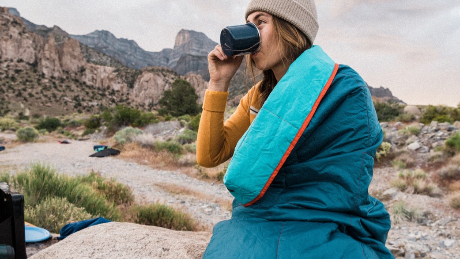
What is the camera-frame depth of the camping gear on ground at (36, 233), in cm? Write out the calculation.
Edge pixels: (24, 234), (50, 233)
Physical size parallel to the image plane ≈ 24.8 cm
Size in the image = sqrt((50 - 24)^2 + (234 - 233)^2) = 26 px
Focal length ≈ 290 px
Depth = focal length * physical size / size in the image = 290 * 24.8 / 26 = 276.6 cm
